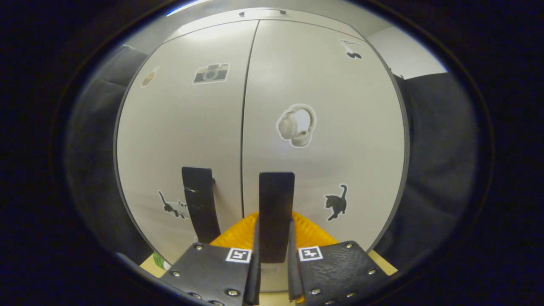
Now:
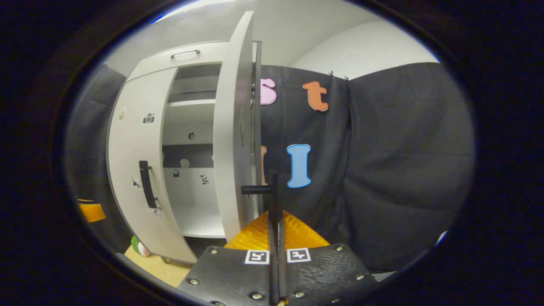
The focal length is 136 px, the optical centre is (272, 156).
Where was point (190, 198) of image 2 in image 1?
hidden
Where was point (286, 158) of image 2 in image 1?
hidden
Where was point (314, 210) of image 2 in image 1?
hidden
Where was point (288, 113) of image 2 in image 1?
hidden
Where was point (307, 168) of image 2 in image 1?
hidden
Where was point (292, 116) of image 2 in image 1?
hidden
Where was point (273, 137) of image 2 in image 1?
hidden
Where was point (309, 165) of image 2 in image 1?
hidden
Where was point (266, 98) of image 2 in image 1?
hidden
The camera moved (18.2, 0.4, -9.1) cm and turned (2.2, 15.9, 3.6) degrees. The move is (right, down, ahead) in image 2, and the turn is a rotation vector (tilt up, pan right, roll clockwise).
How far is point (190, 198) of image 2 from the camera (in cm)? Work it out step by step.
Same point in image 1: hidden, so can't triangulate
Depth ≈ 49.6 cm
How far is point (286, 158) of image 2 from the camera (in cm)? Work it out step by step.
Same point in image 1: hidden, so can't triangulate
Depth ≈ 76.8 cm
